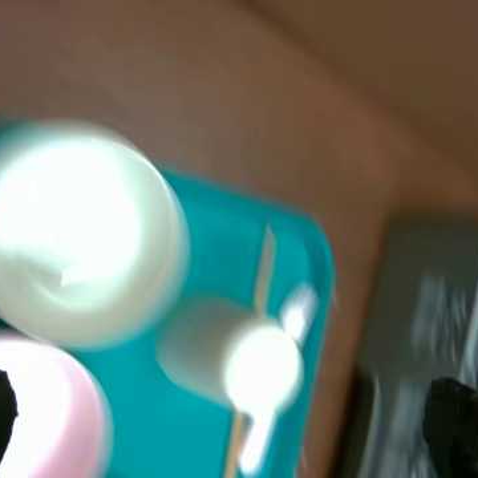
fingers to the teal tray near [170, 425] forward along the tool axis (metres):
0.156
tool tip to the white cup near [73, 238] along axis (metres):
0.174
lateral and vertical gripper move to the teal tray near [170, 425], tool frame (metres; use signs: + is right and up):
(-0.037, -0.193)
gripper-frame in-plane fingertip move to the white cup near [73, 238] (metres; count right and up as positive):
(-0.093, -0.047)
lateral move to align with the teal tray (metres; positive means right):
-0.037
